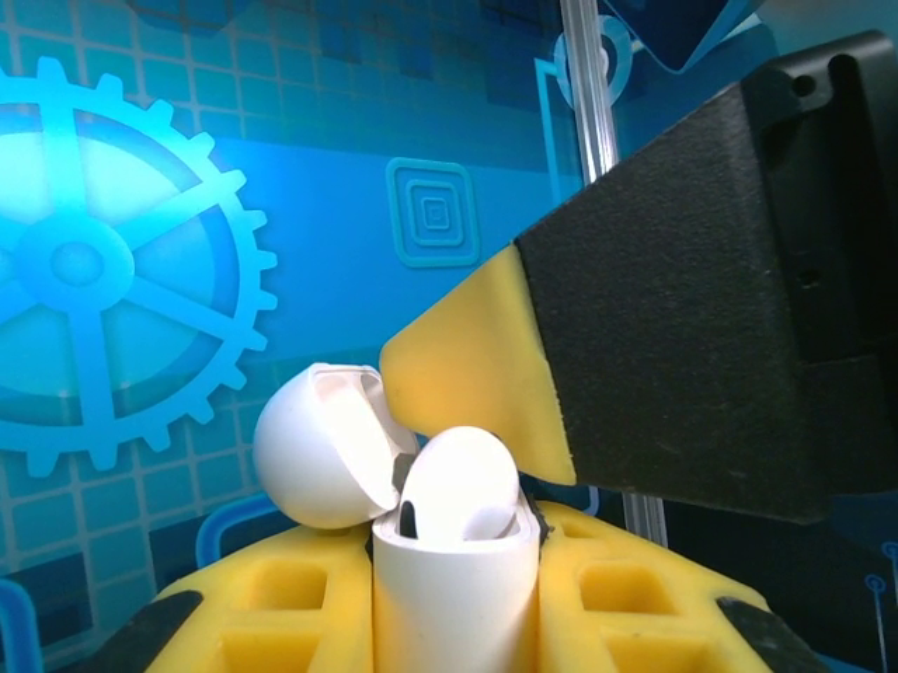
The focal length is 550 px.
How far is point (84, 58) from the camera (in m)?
0.394
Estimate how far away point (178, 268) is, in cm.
42.5
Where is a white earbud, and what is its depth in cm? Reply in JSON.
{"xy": [463, 487], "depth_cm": 6.7}
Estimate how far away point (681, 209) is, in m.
0.069
